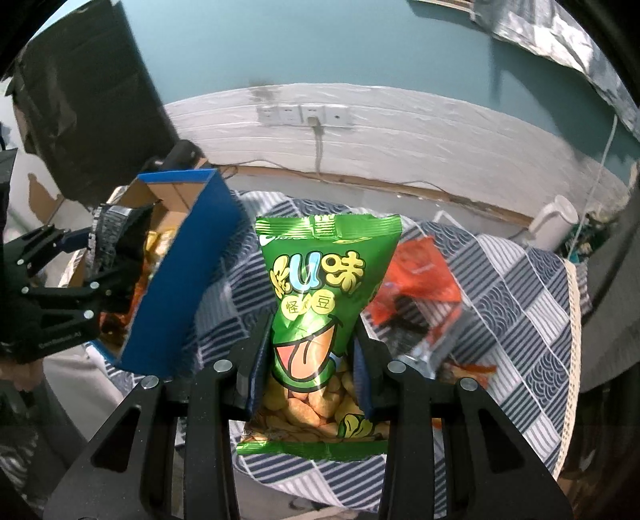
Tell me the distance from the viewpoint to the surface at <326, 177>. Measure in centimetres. about 97.1 cm
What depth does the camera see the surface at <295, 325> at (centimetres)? about 9.5 cm
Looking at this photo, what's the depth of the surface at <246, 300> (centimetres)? about 32.9 cm
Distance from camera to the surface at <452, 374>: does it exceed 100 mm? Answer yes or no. yes
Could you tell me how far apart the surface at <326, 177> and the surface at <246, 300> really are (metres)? about 0.769 m
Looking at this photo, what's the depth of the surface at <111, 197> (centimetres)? about 55.2 cm
